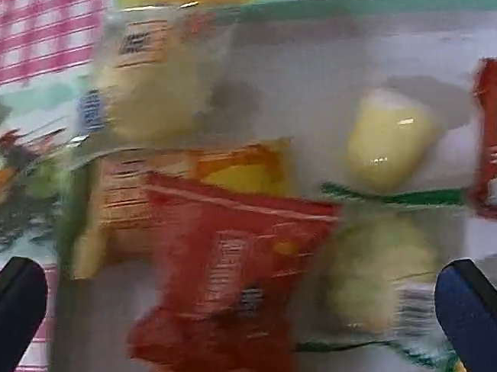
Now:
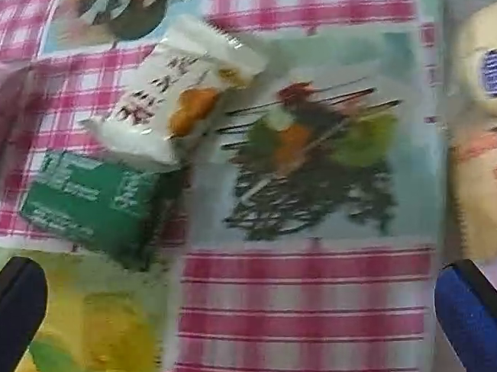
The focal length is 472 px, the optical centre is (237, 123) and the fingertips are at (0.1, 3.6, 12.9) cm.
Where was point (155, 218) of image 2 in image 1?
out of view
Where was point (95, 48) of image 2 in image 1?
out of view
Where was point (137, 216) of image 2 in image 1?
out of view
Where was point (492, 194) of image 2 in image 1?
[97, 217]
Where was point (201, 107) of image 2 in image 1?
out of view
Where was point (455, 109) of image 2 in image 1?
[95, 142]
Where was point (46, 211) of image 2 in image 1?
out of view
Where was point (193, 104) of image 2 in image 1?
out of view
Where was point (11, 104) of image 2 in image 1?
out of view
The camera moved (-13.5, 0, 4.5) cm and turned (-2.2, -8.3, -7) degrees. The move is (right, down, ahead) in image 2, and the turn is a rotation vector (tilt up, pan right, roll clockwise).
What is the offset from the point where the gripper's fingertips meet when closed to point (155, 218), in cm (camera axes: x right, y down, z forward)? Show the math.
Same point in image 1: out of view, so can't triangulate
Estimated depth ~ 21.2 cm
Right of the camera ~ -3.8 cm
Down from the camera ~ 4.4 cm
Offset = (right, down, depth) - fingertips = (-3.8, 4.4, 21.2) - (0.1, 3.6, 12.9) = (-3.9, 0.8, 8.3) cm
If I closed now, would that point be between the fingertips? no
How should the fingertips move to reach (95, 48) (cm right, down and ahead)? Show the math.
Same point in image 1: out of view, so can't triangulate
Estimated depth ~ 29.3 cm
Right of the camera ~ -9.2 cm
Down from the camera ~ -4.8 cm
Offset = (right, down, depth) - fingertips = (-9.2, -4.8, 29.3) - (0.1, 3.6, 12.9) = (-9.3, -8.4, 16.4) cm
If I closed now, would that point be between the fingertips? no
